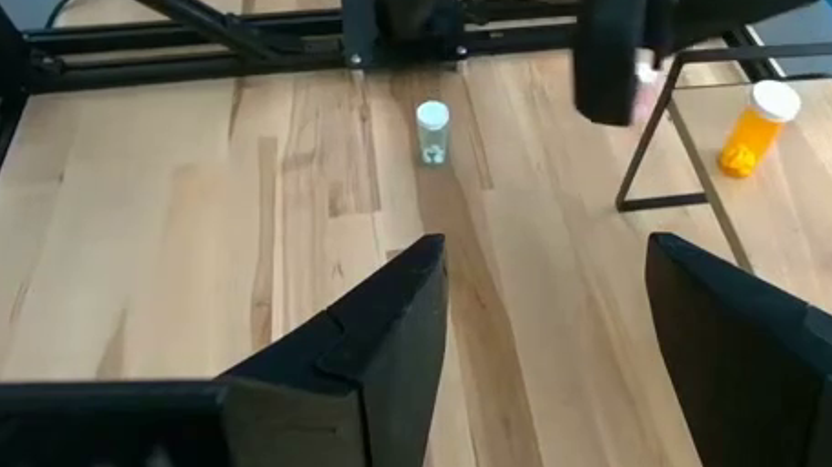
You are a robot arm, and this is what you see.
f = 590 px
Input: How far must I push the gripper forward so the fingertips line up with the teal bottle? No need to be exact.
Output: 376mm
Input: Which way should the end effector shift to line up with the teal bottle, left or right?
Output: Left
